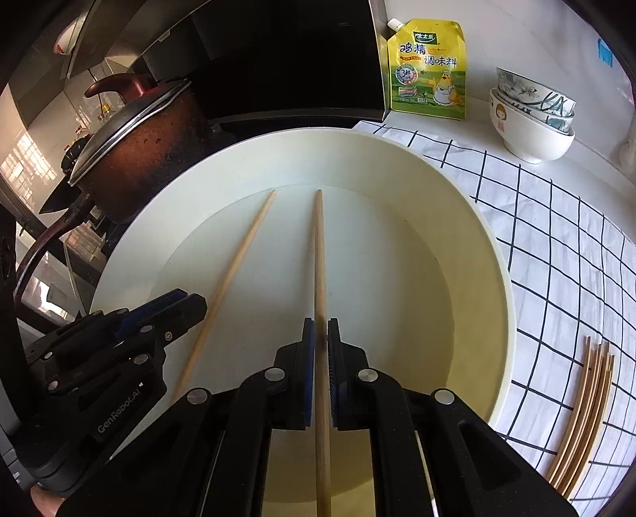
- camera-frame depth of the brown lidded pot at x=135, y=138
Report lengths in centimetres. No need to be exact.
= 15
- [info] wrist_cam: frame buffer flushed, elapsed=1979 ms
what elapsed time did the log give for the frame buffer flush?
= the log gave an elapsed time of 1979 ms.
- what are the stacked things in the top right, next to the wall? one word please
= bowls
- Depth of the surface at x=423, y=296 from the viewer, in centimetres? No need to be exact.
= 15
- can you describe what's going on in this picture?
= a black gripper is reaching over a big cream basin on a kitchen counter, with one chopstick between its jaws and another resting in the basin. a few more chopsticks lie on a white cloth with a black grid to the right. a yellow pouch and some stacked bowls sit at the back, and there's a brown pot with a lid on the left.
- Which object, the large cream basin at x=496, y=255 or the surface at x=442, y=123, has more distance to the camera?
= surface at x=442, y=123
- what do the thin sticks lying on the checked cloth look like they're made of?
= wood or bamboo
